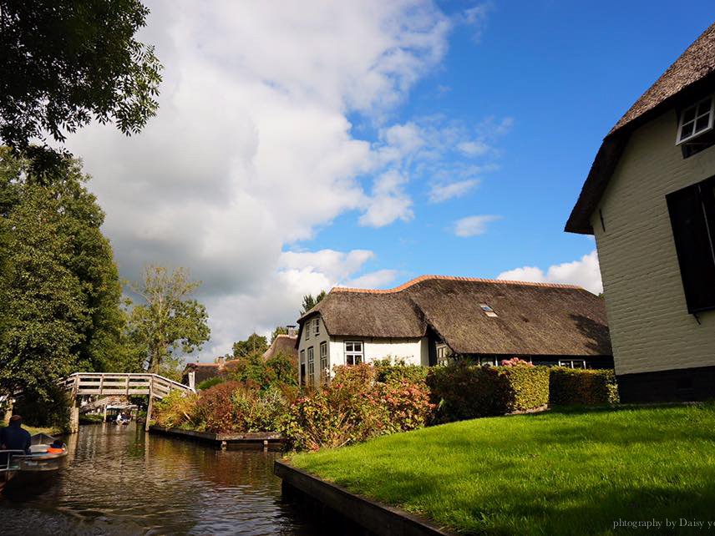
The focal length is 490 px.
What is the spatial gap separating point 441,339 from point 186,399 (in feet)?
51.3

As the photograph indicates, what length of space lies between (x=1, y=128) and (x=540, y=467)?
35.8 feet

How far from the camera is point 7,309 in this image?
24450 millimetres

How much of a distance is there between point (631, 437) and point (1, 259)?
21.3 meters

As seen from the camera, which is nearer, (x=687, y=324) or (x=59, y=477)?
(x=687, y=324)

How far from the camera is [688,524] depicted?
374cm

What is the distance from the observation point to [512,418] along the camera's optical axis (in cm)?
1066

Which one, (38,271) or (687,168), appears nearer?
(687,168)

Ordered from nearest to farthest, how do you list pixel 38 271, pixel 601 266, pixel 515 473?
pixel 515 473 → pixel 601 266 → pixel 38 271

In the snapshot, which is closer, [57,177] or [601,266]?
[57,177]

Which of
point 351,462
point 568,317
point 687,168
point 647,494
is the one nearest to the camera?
point 647,494

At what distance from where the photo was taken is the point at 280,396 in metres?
22.6

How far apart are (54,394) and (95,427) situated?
2021cm

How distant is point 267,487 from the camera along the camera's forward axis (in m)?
11.4

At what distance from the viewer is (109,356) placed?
33187 mm

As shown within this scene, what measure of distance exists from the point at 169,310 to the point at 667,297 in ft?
153

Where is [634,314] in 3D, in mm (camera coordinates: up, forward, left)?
(-1032, 11008, -6144)

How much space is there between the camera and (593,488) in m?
4.83

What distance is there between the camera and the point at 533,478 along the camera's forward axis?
5.49 metres

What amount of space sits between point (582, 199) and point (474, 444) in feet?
24.3

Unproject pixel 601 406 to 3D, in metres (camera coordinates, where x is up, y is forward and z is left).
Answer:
(-3.05, 10.90, -5.38)

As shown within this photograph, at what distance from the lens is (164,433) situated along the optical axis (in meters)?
30.8

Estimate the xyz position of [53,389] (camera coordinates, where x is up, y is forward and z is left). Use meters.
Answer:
(-7.04, 27.94, 17.63)
